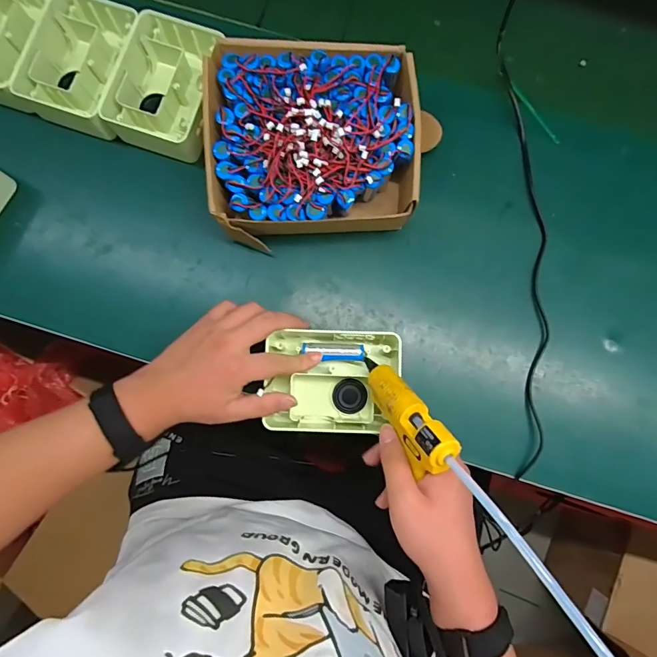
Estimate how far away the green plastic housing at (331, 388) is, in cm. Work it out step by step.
Edge pixels: (264, 349), (402, 349)
Actual size ≈ 14.9 cm
Size in pixels = 402 - 264 = 138 px
Focal length ≈ 420 px
Distance from the camera = focal length * actual size / size in pixels = 420 * 14.9 / 138 = 45.3 cm
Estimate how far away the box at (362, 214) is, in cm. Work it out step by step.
Edge pixels: (203, 141), (440, 141)
Actual size ≈ 26.5 cm
Size in pixels = 440 - 203 = 237 px
Distance from the camera = focal length * actual size / size in pixels = 420 * 26.5 / 237 = 47.0 cm
